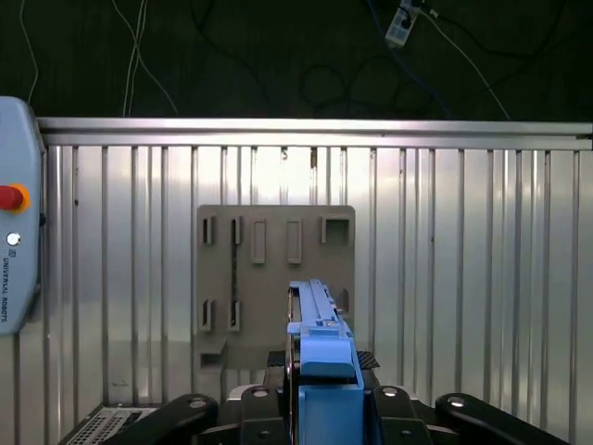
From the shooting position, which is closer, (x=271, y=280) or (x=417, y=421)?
(x=417, y=421)

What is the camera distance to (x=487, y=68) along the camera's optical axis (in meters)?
1.341

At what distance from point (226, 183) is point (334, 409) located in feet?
1.339

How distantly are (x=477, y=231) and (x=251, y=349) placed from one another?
34.4 centimetres

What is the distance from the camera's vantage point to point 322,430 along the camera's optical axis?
4.49 inches

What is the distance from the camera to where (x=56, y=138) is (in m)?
0.488

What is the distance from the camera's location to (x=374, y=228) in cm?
49.6

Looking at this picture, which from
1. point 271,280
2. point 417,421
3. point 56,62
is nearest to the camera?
point 417,421

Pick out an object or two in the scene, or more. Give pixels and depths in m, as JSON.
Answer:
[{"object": "power strip", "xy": [400, 23], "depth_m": 1.329}]

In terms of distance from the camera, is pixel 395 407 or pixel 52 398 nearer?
pixel 395 407

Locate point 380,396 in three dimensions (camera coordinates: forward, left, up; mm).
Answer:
(110, -26, -51)

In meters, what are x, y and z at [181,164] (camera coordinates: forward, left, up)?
(0.491, 0.151, 0.083)

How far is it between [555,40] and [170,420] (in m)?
1.762

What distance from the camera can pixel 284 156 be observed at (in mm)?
497

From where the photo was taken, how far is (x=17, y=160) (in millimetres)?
448

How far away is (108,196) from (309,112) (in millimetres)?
977

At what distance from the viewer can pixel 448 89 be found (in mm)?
1340

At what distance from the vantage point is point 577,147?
496 mm
